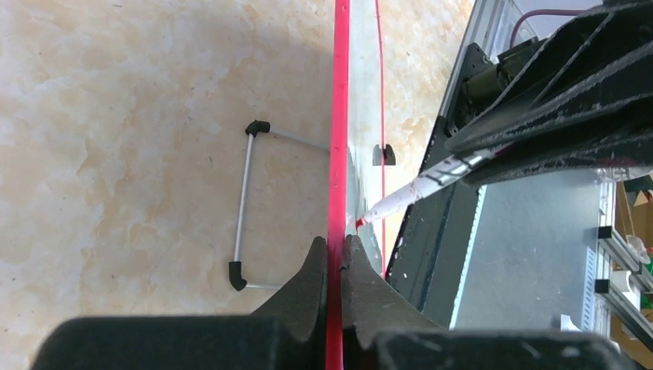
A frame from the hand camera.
Operator: what is distance of point (15, 223) to the camera
Report lengths in metres. Use a full sentence.
Robot: The distance from the camera to point (15, 223) comes out to 0.268 meters.
Operator: how far between point (466, 4) and point (72, 104)
Report lengths in metres. Use a full sentence.
Robot: Point (466, 4) and point (72, 104) are 0.625 meters apart.
Operator: Need depth of point (72, 104) from the camera. Report lengths in metres. Use a full sentence.
Robot: The scene depth at point (72, 104) is 0.301 meters.
Operator: How far off is point (88, 95) from whoever took this picture? Report lengths in metres. Use a full sentence.
Robot: The distance from the camera to point (88, 95) comes out to 0.309 meters.
Operator: Check: point (217, 49) nearer than 0.3 meters to camera?
Robot: no
